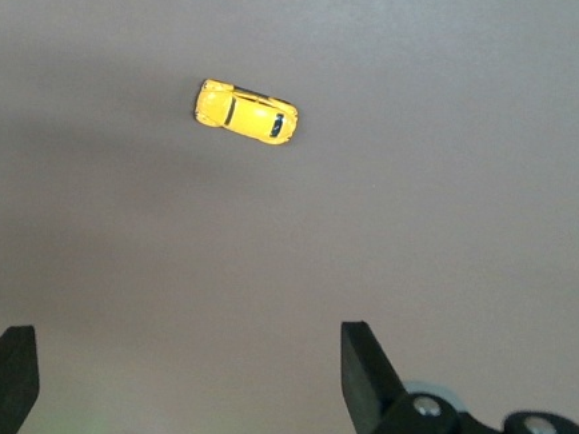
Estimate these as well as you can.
Compute the lateral displacement of the yellow beetle car from the center of the fingertips. (Unit: centimeters) 4.7 centimetres right, more or less.
